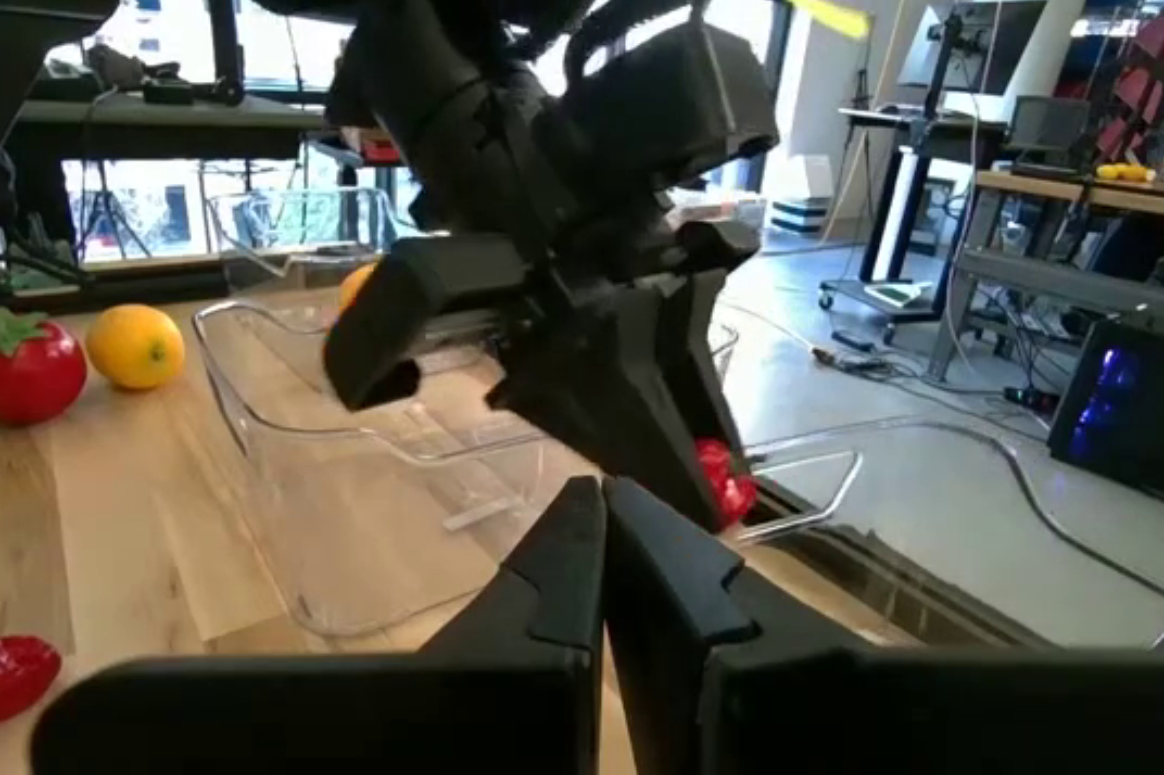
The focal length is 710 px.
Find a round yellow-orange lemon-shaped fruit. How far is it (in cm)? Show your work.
Location: (135, 350)
Opposite edges: (134, 305), (134, 389)
Span in the image = 389 − 305 = 84 px
Actual span ≈ 6.0 cm
Depth = focal length × actual span ÷ span in the image = 710 × 6.0 ÷ 84 = 50.7 cm
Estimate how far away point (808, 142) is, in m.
5.689
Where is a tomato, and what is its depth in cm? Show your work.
Location: (20, 359)
Opposite edges: (11, 423), (26, 315)
Span in the image = √((26 − 11)² + (423 − 315)²) = 109 px
Actual span ≈ 6.8 cm
Depth = focal length × actual span ÷ span in the image = 710 × 6.8 ÷ 109 = 44.3 cm
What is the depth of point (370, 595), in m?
0.329
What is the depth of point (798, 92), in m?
5.530
